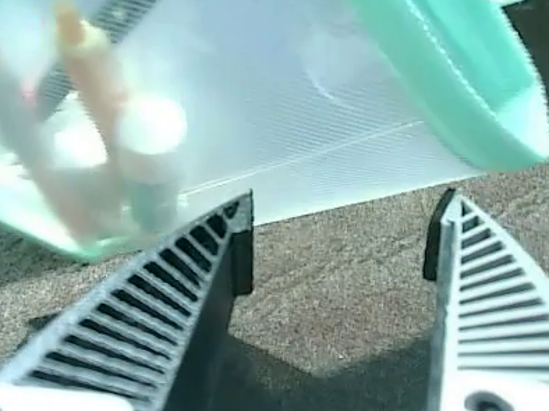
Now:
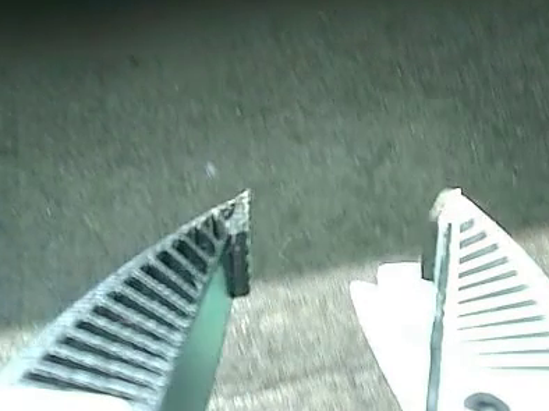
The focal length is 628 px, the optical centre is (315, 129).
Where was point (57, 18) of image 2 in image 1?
out of view
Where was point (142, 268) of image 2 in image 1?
on the gripper
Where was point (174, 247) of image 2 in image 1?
on the gripper
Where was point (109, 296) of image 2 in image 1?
on the gripper
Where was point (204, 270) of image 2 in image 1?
on the gripper
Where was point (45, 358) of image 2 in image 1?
on the gripper
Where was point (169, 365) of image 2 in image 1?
on the gripper
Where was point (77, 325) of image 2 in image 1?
on the gripper
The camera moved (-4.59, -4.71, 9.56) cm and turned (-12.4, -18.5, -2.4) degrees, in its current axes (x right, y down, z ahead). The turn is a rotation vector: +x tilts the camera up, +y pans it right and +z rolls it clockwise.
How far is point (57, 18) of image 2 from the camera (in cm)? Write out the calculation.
Match in image 1: out of view, so can't triangulate
Depth ≈ 35.5 cm
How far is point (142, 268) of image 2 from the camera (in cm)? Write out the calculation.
Match in image 1: it moves with the camera, so can't triangulate
Depth ≈ 11.5 cm
